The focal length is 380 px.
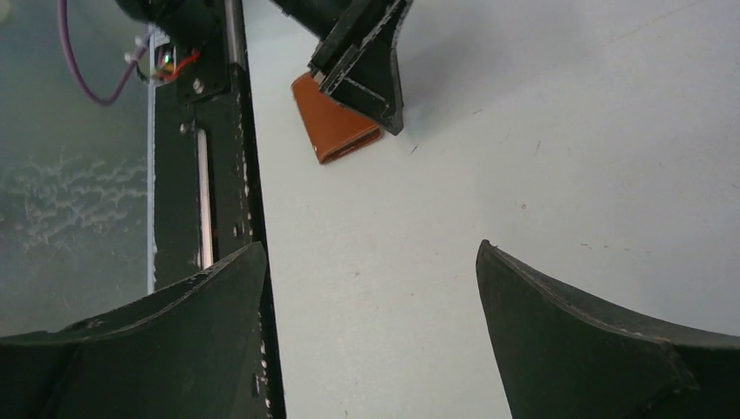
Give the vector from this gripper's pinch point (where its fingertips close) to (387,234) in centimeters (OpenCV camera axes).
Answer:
(1.5, 0.6, 20.6)

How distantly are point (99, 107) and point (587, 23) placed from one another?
59.8 centimetres

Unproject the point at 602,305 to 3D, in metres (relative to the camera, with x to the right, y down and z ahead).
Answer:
(0.055, 0.023, 0.089)

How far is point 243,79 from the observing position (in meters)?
0.46

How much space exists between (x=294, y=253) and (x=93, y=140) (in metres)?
0.34

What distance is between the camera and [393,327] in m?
0.33

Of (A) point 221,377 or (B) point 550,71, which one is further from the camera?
(B) point 550,71

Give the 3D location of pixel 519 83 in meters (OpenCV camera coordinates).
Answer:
(0.143, -0.123, 0.366)

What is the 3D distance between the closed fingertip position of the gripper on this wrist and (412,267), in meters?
0.20

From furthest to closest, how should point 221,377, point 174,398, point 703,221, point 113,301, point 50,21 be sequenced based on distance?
point 50,21 > point 113,301 > point 703,221 > point 221,377 > point 174,398

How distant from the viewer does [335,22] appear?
0.942 ft

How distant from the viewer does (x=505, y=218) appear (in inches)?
13.09

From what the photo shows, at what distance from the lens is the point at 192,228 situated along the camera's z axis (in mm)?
406

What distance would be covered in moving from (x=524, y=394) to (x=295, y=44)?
450mm

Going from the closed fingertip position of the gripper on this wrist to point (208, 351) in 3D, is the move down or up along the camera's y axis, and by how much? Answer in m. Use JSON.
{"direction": "down", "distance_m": 0.020}

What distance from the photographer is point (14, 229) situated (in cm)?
47.3

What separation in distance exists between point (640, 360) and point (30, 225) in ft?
2.05

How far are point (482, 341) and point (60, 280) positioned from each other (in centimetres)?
46.8

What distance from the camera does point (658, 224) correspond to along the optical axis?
11.87 inches

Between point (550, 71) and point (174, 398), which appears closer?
point (174, 398)

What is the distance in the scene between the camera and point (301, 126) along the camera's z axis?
0.41 metres

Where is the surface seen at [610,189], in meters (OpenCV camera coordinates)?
(0.202, -0.017, 0.318)

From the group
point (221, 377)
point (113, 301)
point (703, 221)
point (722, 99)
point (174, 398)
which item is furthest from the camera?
point (113, 301)

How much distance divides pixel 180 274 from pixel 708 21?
56.2 centimetres

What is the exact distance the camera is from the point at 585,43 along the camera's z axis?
36.2 centimetres

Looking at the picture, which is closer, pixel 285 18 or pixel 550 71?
pixel 550 71

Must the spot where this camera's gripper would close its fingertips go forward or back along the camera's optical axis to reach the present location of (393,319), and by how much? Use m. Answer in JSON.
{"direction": "forward", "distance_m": 0.182}
